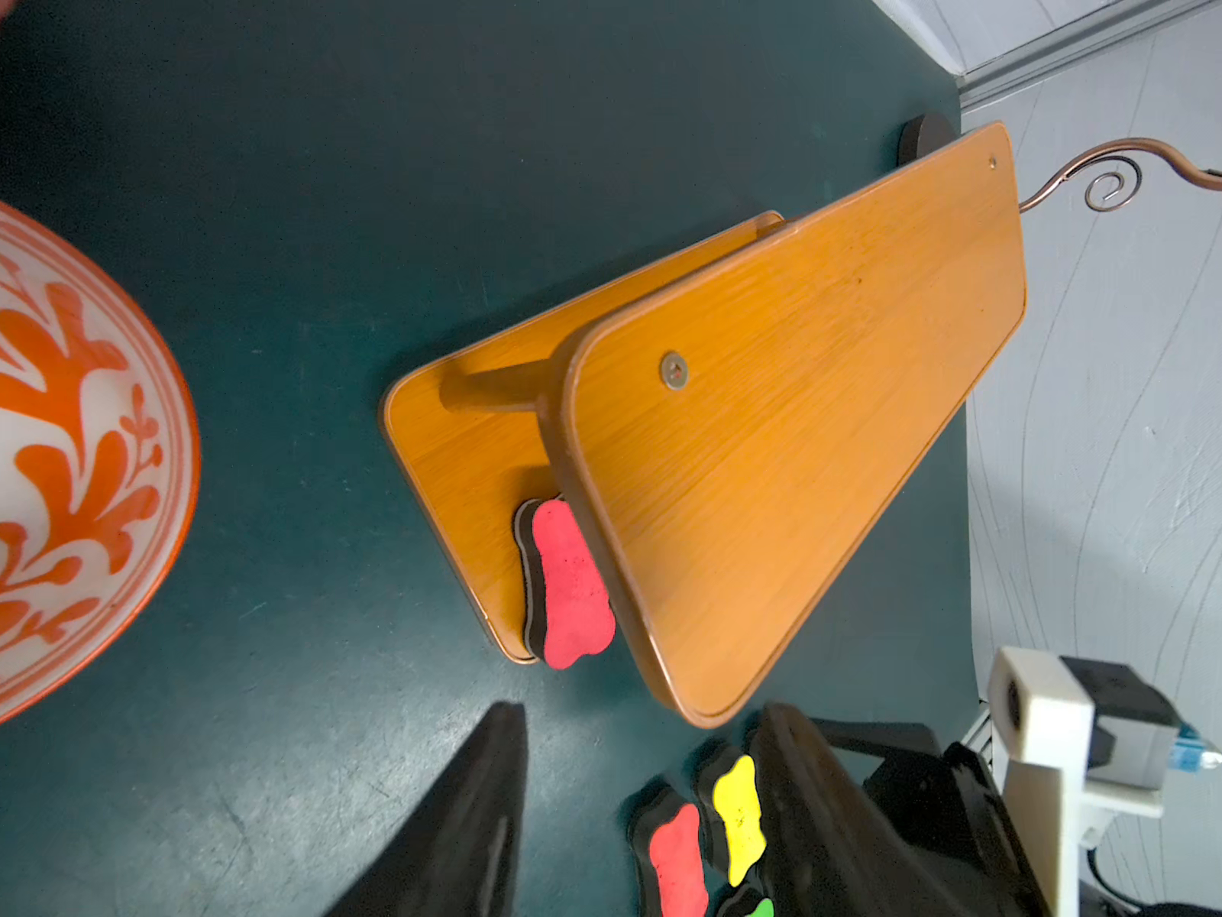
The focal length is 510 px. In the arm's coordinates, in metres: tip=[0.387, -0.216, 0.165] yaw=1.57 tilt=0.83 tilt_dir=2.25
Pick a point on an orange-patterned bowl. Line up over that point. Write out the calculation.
Orange-patterned bowl: at (40, 475)
Spot straight below the gripper: (403, 580)
Offset right in the image ≈ -0.097 m
Offset up in the image ≈ 0.044 m
Image right, in the arm's axes = (cos(yaw), sin(yaw)) = (cos(1.57), sin(1.57)) = (0.001, 1.000)
Image up, in the arm's axes = (-sin(yaw), cos(yaw)) = (-1.000, 0.001)
Move = offset right × image right + offset up × image up = -0.097 × (0.001, 1.000) + 0.044 × (-1.000, 0.001) = (-0.044, -0.097) m
New position = tip + move = (0.387, -0.216) + (-0.044, -0.097) = (0.343, -0.313) m
Distance to move = √((-0.044)² + (-0.097)²) = 0.107 m
Lined up to begin with (within 0.02 m)? 0.107 ≥ 0.02, so no
